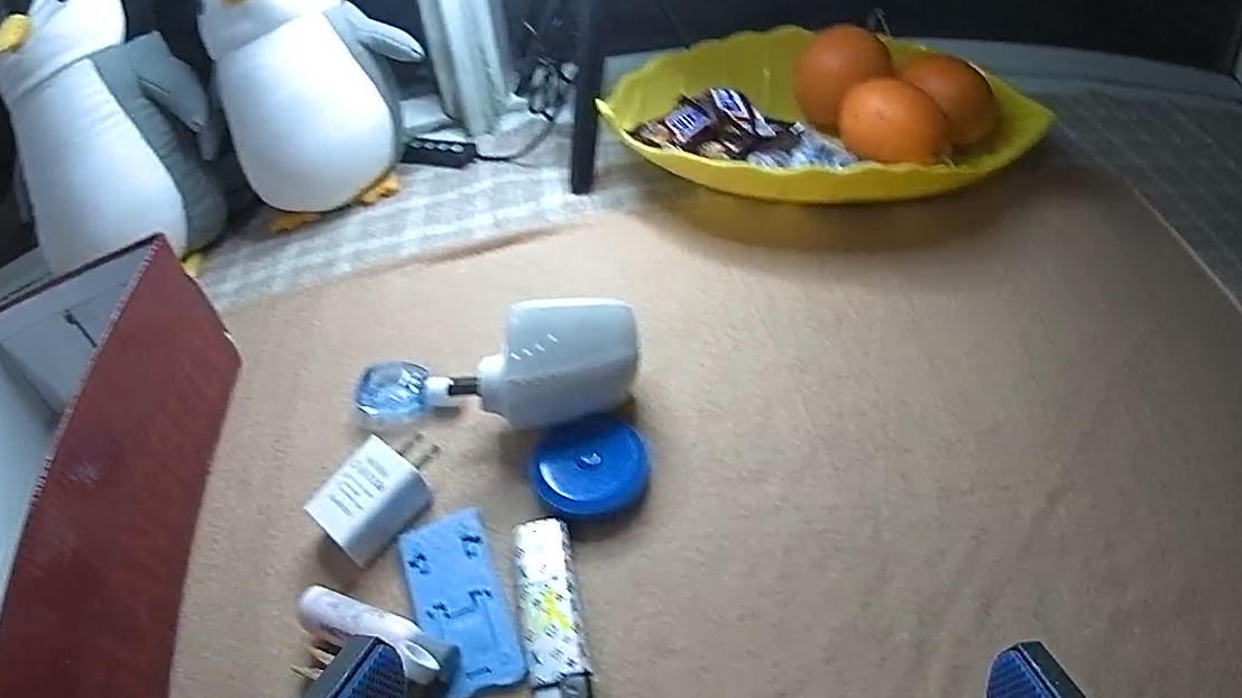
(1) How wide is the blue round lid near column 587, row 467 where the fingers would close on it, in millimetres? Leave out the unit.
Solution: 50
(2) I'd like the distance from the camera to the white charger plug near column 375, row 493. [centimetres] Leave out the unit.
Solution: 26.8
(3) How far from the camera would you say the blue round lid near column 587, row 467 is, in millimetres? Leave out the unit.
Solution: 285
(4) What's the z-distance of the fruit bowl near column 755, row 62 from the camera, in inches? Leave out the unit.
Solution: 18.3
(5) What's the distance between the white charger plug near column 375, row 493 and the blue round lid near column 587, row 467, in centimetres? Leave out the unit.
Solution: 9.1
